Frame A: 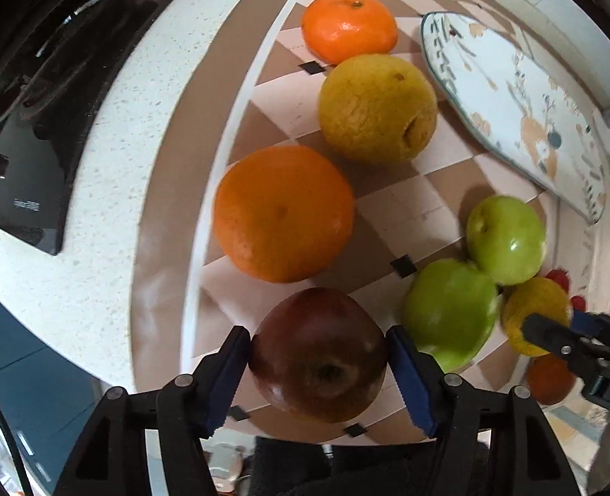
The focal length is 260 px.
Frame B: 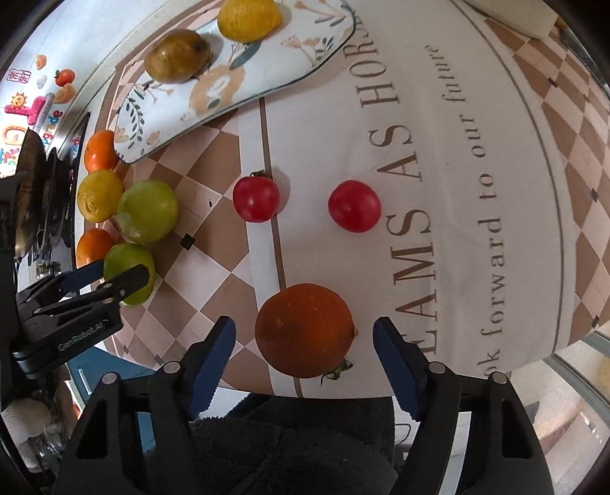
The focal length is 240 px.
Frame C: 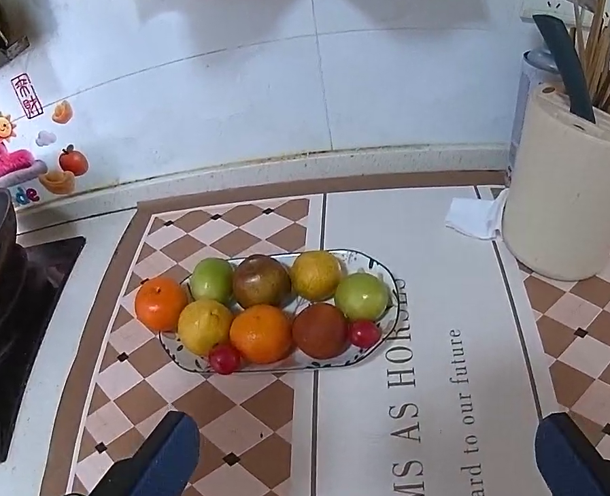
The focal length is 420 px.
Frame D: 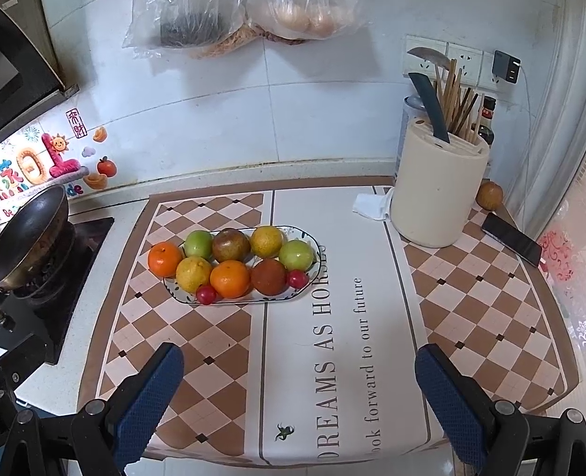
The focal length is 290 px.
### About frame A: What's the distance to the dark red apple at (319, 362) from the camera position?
Estimated at 8.7 cm.

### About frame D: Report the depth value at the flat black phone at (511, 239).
Somewhere near 48.3 cm.

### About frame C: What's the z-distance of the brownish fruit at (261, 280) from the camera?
That's 44.5 cm.

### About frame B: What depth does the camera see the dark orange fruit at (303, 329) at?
Approximately 10.9 cm.

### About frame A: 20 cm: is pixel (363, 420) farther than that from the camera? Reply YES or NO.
NO

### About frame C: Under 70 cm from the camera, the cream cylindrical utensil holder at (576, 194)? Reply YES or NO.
YES

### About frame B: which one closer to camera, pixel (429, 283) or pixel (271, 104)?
Pretty sure it's pixel (429, 283).

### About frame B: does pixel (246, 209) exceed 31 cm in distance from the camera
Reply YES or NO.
NO

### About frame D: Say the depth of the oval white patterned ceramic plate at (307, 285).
It's 46.2 cm away.

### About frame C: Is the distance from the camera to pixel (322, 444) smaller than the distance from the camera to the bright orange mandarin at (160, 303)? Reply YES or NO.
YES

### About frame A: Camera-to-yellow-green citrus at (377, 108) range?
Close to 8.5 cm.

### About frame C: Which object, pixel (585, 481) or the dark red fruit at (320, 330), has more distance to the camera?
I'd go with the dark red fruit at (320, 330).

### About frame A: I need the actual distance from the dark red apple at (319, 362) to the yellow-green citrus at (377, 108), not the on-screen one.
The distance is about 9.9 cm.

